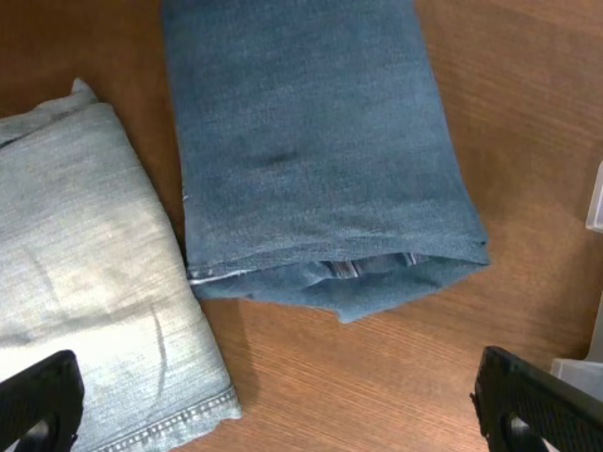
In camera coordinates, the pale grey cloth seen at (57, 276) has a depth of 27 centimeters.
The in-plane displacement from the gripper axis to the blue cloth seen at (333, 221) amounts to 3 centimeters right and 4 centimeters down.
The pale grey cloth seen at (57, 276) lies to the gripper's left.
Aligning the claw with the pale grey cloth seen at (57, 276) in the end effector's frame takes 15 centimeters left and 7 centimeters down.
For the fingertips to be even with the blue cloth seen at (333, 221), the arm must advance 16 centimeters.
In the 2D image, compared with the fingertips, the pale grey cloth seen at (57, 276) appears higher.
